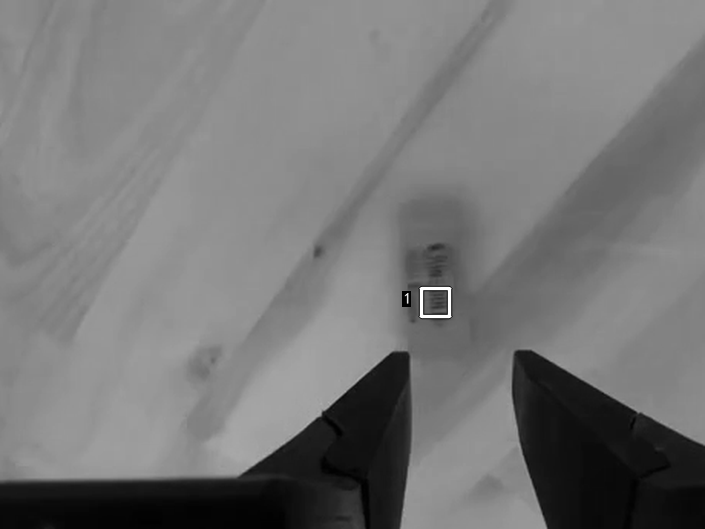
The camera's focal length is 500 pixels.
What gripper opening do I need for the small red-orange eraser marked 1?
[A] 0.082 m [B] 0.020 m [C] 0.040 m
B

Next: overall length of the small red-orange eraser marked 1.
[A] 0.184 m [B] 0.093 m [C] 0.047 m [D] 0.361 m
C

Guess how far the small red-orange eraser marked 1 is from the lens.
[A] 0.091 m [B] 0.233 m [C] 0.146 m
C

